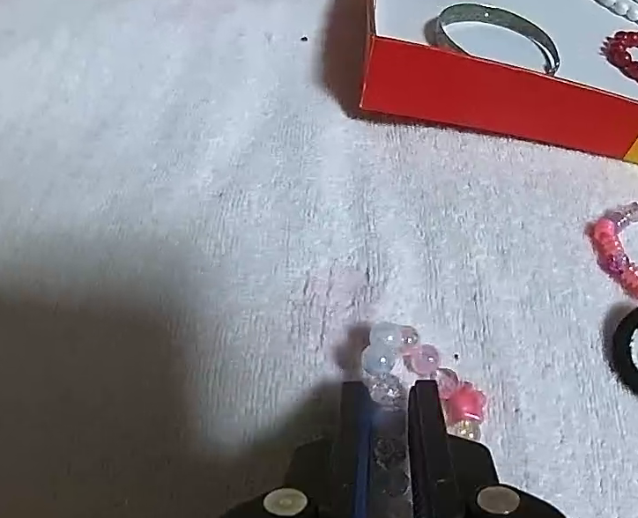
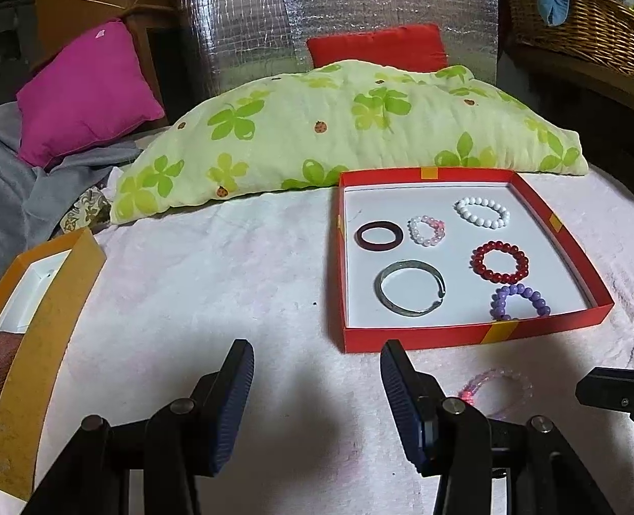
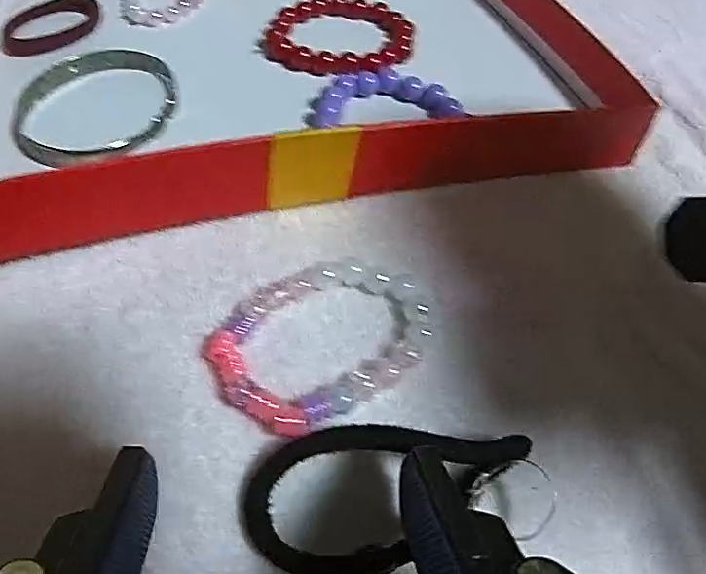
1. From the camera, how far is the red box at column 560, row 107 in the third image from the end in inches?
7.2 inches
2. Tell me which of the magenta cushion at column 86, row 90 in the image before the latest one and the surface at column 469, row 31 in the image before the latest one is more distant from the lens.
The surface at column 469, row 31 in the image before the latest one
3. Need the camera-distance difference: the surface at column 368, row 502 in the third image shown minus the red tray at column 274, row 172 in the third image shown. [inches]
-1.4 inches
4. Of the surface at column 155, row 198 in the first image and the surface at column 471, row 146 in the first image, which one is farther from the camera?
The surface at column 471, row 146 in the first image
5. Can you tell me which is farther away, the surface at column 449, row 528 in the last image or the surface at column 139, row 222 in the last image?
The surface at column 139, row 222 in the last image
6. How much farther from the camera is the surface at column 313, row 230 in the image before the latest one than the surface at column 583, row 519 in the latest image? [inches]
9.3 inches
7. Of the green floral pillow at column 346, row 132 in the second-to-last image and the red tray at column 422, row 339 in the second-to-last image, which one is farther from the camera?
The green floral pillow
